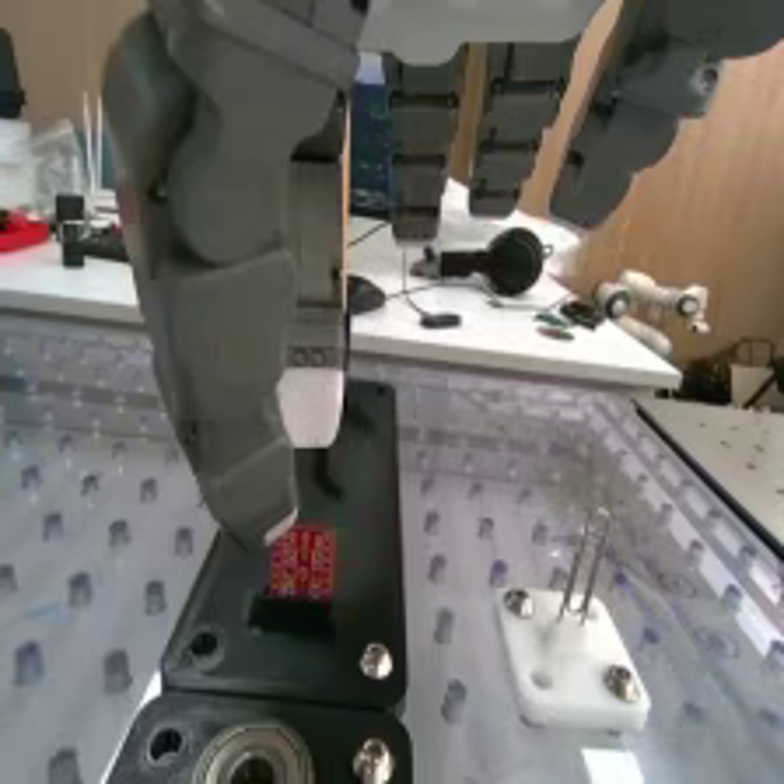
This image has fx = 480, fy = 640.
**Is the width of the red board seen at (302, 561) under 40 mm?
(A) Yes
(B) No**
(A) Yes

**How do I get the red board seen at (302, 561) to the location of the black fixture seen at (358, 603)? Answer in camera directions: left/right, up/down, forward/back.**
16 mm right, then 13 mm down, then 9 mm forward.

